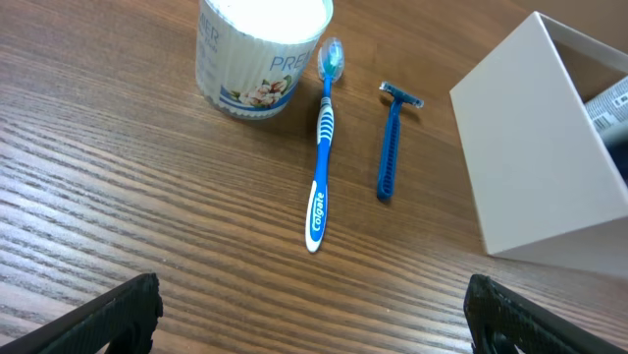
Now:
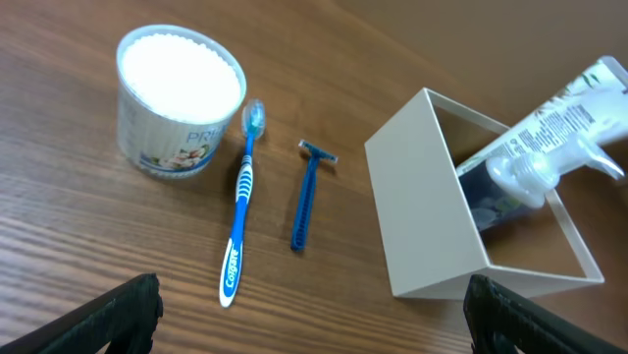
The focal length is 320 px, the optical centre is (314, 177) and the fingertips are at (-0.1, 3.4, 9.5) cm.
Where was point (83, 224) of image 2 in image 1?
[169, 160]
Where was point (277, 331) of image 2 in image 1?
[366, 282]
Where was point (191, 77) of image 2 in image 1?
out of view
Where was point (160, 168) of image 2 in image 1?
[240, 105]
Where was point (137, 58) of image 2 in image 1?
out of view
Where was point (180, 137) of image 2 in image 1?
[263, 62]
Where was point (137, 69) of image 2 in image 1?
out of view
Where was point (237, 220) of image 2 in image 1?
[320, 164]
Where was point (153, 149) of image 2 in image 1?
[234, 80]
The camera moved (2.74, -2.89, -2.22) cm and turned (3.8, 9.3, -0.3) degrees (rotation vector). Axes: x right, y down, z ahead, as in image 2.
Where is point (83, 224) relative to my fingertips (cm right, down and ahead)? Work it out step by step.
Match in image 1: (169, 160)
Lens distortion: small
Corrected for the turn = (169, 160) rotated by (-3.8, -9.3, 0.3) degrees = (101, 180)
Disparity in y = 180 - 224 = -44 px
Pixels from centre = 180 - 177 = 3 px
Depth = (focal length * move down - pixels from centre * move ahead) / disparity = (320 * (-2.89) - 3 * (-2.22)) / (-44) = (-924.8 - (-6.66)) / (-44) = -918.14 / (-44) = 20.9 cm
Right of the camera: about -15.3 cm
Down from the camera: about 3.1 cm
Offset = (right, down, depth) - fingertips = (-15.3, 3.1, 20.9) - (-0.1, 3.4, 9.5) = (-15.2, -0.3, 11.4) cm
Is that point where the fingertips would close? no
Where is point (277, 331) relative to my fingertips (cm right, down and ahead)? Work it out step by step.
Match in image 1: (366, 282)
Lens distortion: small
Corrected for the turn = (366, 282) rotated by (-3.8, -9.3, 0.3) degrees = (314, 305)
Disparity in x = 314 - 277 = 37 px
Pixels from centre = 314 - 314 = 0 px
Depth = (focal length * move right - pixels from centre * move ahead) / disparity = (320 * 2.74 - 0 * (-2.22)) / 37 = (876.8 - 0) / 37 = 876.8 / 37 = 23.7 cm
Right of the camera = (x - centre x) * depth / focal length = (277 - 314) * 23.7 / 320 = -2.7 cm
Down from the camera = (y - centre y) * depth / focal length = (331 - 177) * 23.7 / 320 = 11.4 cm
Offset = (right, down, depth) - fingertips = (-2.7, 11.4, 23.7) - (-0.1, 3.4, 9.5) = (-2.6, 8.0, 14.2) cm
Is that point where the fingertips would close? no
